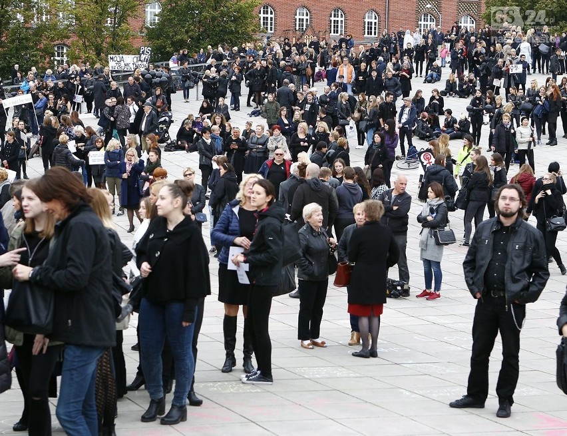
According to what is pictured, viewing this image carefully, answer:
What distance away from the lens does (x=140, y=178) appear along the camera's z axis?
18406mm

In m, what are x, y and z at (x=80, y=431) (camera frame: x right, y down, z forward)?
(-1.20, 1.26, 5.99)

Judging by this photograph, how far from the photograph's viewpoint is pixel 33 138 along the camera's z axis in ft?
99.7

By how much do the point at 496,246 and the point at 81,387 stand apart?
357 cm

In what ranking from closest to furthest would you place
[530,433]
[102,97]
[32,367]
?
[32,367] → [530,433] → [102,97]

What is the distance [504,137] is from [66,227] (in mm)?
18691

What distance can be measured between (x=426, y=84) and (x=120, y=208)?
2288cm

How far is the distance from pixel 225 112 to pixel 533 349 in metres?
20.0

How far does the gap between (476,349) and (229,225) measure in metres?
2.33

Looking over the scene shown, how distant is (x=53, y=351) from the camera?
6000mm

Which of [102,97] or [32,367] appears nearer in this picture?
[32,367]

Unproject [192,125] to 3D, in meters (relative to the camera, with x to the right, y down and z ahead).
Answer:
(-2.38, -2.42, 26.67)

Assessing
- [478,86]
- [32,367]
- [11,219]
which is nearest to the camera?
[32,367]

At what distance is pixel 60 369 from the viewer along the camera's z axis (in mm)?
6531

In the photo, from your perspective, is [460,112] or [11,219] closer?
[11,219]

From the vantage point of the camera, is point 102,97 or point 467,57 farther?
point 467,57

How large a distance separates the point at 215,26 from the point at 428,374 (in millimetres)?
42260

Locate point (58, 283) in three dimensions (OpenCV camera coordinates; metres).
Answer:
(-1.26, 0.37, 5.73)

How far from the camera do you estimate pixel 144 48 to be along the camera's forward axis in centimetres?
3966

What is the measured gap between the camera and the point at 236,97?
33.6 metres

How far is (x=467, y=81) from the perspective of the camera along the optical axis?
3625cm

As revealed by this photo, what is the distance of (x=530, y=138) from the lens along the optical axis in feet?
76.6

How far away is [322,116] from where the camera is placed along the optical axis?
25.5 metres
